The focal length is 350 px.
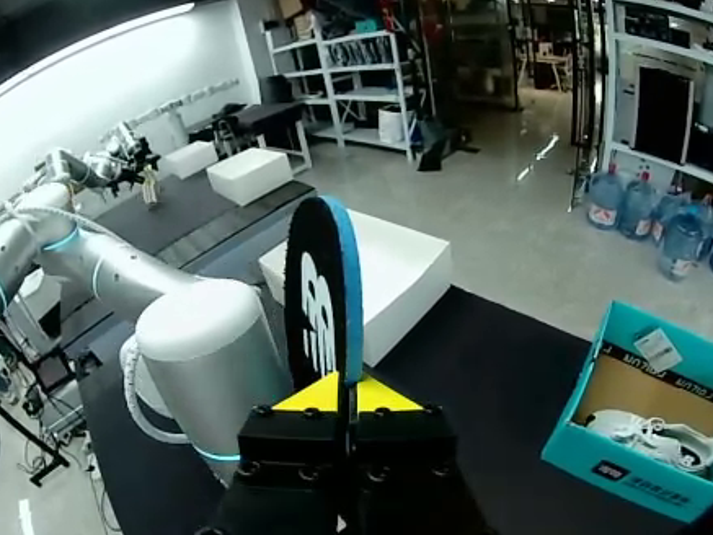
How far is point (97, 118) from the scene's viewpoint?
3.01 m

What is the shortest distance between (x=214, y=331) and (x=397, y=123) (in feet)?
12.00

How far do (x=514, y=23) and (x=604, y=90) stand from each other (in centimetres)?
308.2

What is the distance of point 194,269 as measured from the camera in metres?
1.23

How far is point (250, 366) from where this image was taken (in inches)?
8.31

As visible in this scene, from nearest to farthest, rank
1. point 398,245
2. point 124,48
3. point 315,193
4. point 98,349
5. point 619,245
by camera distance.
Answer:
point 398,245 → point 98,349 → point 315,193 → point 619,245 → point 124,48

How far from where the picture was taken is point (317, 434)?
78mm

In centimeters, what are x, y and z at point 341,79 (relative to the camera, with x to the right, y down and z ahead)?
(-18.1, -242.8, 395.2)

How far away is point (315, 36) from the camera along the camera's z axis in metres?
3.38

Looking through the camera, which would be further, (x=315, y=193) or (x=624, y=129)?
(x=624, y=129)

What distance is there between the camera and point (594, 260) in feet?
6.07

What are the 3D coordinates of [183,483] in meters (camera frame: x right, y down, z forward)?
(-0.344, 0.445, 0.529)

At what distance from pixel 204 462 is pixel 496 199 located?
106.38 inches

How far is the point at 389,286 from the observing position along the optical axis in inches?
27.41

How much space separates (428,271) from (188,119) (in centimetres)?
431.1

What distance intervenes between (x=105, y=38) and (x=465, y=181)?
4.60m

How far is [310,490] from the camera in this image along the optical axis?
0.222ft

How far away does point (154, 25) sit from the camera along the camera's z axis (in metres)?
3.03

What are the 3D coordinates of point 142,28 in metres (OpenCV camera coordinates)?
(-2.743, -3.024, 2.944)

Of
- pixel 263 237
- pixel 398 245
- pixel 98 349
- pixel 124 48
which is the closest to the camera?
pixel 398 245

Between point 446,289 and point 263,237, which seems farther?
point 263,237

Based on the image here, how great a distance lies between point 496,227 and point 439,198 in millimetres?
644

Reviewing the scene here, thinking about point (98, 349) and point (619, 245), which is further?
point (619, 245)
